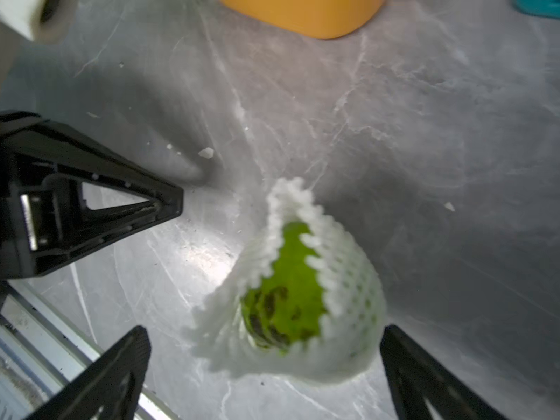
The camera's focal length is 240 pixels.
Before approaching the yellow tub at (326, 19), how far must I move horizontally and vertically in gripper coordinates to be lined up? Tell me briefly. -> Move 4.1 centimeters to the right and 11.9 centimeters up.
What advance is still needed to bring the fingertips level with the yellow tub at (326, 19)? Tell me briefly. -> Still 11.9 centimeters.
